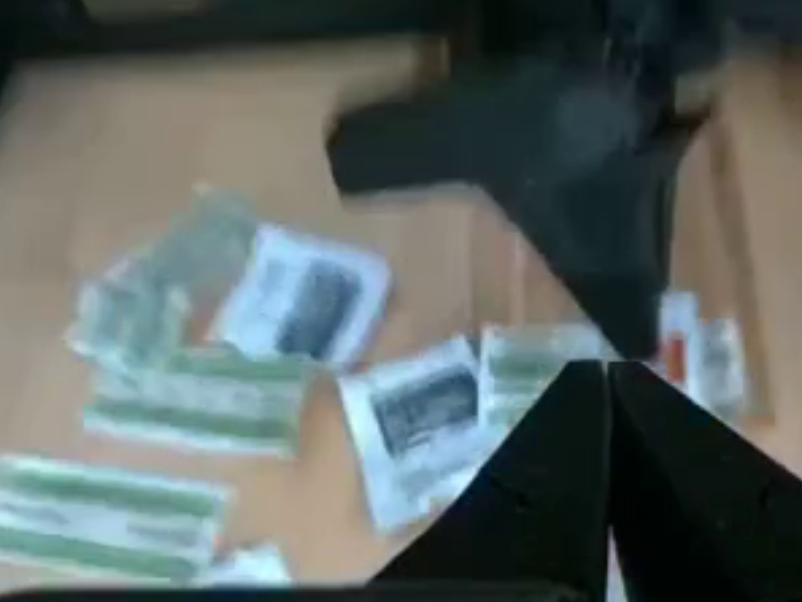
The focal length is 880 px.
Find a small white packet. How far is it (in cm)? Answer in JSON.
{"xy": [411, 400], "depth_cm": 29.1}
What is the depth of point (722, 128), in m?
0.340
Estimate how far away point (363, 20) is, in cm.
37.7
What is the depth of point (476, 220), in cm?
32.9
